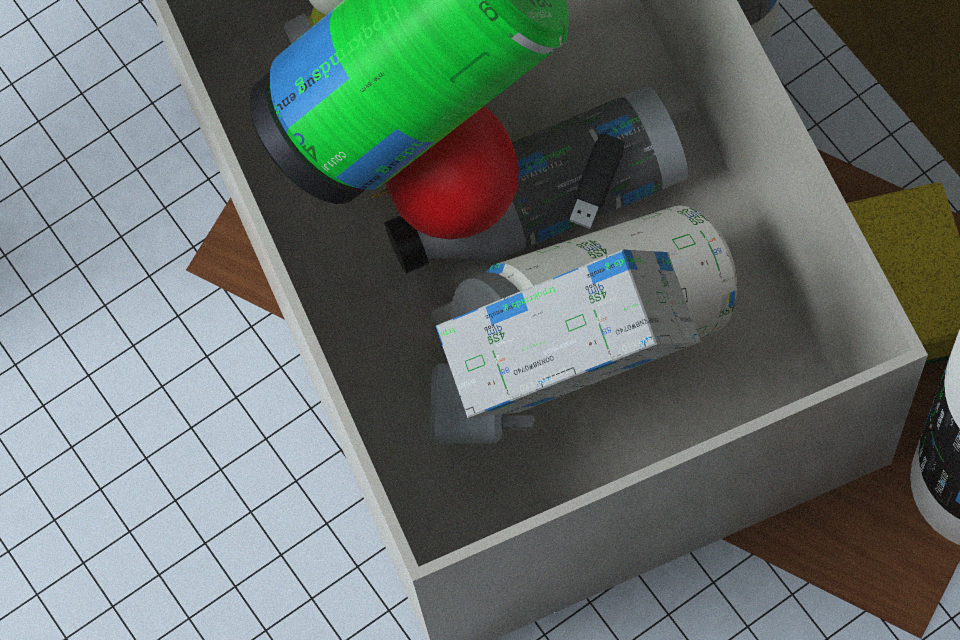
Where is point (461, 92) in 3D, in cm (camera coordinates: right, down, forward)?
(-0.9, -10.7, 121.1)

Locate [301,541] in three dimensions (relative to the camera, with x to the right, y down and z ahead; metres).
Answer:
(-0.094, 0.116, 1.349)

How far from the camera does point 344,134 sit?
4.022ft

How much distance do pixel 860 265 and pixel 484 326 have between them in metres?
0.185

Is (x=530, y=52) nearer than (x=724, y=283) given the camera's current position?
Yes

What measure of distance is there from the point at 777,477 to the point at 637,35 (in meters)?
0.295

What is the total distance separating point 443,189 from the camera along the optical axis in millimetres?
1283

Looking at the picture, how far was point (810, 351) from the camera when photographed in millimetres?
1368

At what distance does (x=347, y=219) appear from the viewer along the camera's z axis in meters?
1.408

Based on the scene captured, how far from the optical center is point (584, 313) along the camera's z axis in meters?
1.160

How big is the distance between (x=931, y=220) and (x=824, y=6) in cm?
82.4

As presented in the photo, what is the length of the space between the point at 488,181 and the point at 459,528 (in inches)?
7.39

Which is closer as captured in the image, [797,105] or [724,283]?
[724,283]

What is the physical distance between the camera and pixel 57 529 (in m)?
1.358

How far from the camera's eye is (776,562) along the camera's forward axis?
1.332m

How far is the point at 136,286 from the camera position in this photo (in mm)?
1405

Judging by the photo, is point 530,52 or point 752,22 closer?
point 530,52
